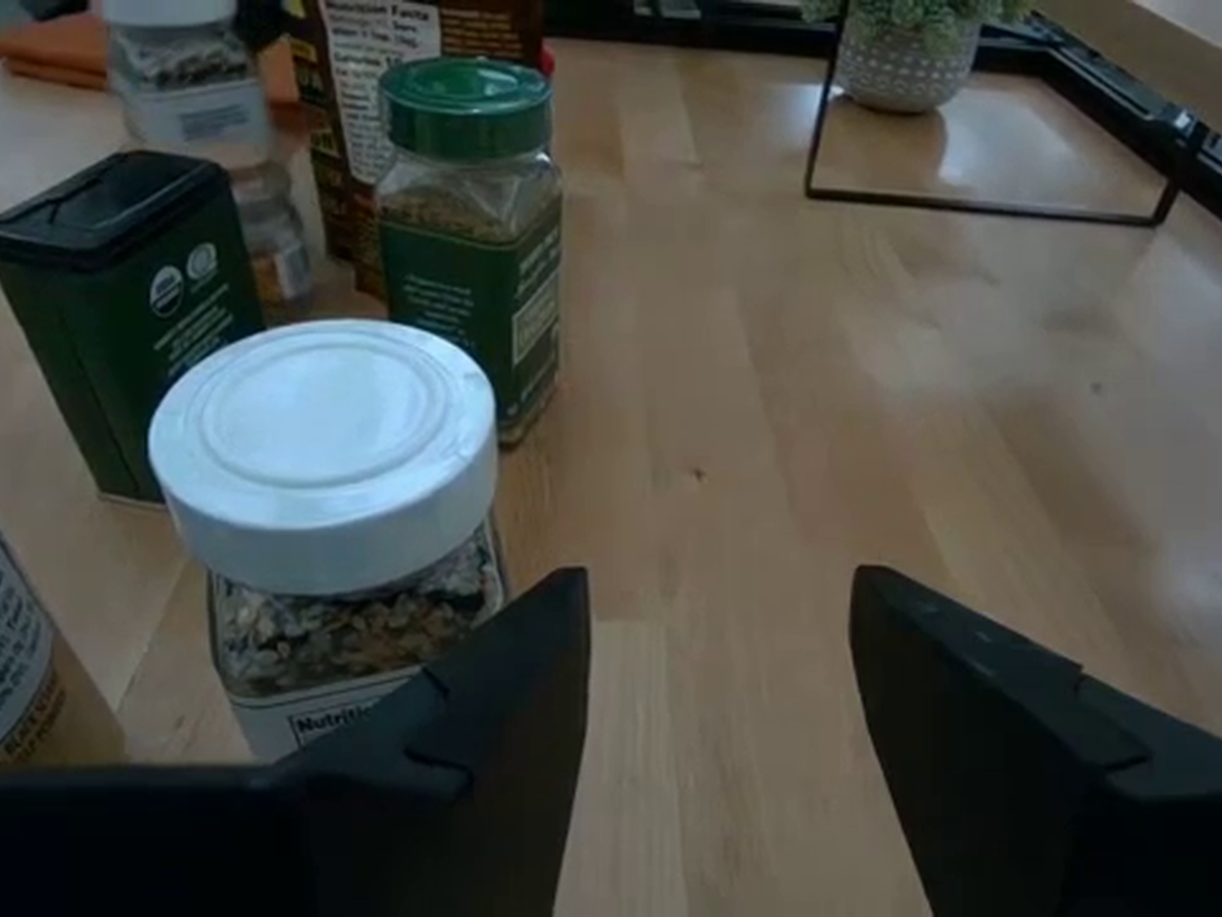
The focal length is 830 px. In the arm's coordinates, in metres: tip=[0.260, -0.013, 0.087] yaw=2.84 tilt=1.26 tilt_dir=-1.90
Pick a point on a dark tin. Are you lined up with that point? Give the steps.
Dark tin: at (110, 304)
Going straight down, the gripper lands at: (652, 912)
Error right in the image ≈ -0.138 m
Error up in the image ≈ 0.105 m
Image right, in the arm's axes = (cos(yaw), sin(yaw)) = (cos(2.84), sin(2.84)) = (-0.955, 0.297)
Image up, in the arm's axes = (-sin(yaw), cos(yaw)) = (-0.297, -0.955)
Move = error right · image right + error up · image up = -0.138 · (-0.955, 0.297) + 0.105 · (-0.297, -0.955) = (0.101, -0.141) m
New position = tip + move = (0.260, -0.013) + (0.101, -0.141) = (0.361, -0.154) m
Length of the move = √(0.101² + (-0.141)²) = 0.173 m
Lined up (within 0.02 m)? 0.173 ≥ 0.02, so no
